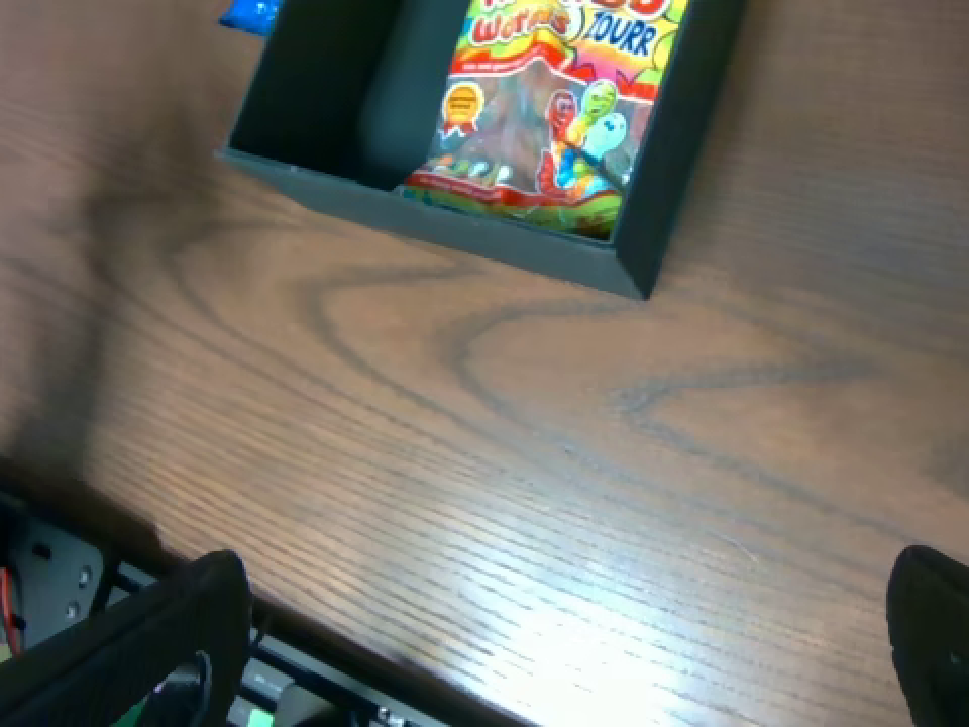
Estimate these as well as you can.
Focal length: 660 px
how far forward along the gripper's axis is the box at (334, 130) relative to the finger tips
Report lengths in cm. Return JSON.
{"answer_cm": 30.8}
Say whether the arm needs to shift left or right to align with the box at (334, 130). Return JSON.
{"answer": "left"}
